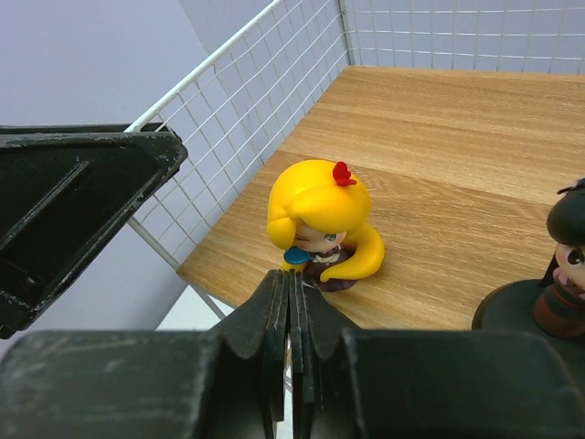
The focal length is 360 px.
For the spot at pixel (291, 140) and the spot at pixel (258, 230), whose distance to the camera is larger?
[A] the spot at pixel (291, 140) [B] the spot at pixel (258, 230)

A

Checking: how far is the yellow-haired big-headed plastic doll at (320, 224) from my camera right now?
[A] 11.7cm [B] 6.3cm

A

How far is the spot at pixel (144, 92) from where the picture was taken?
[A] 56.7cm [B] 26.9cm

A

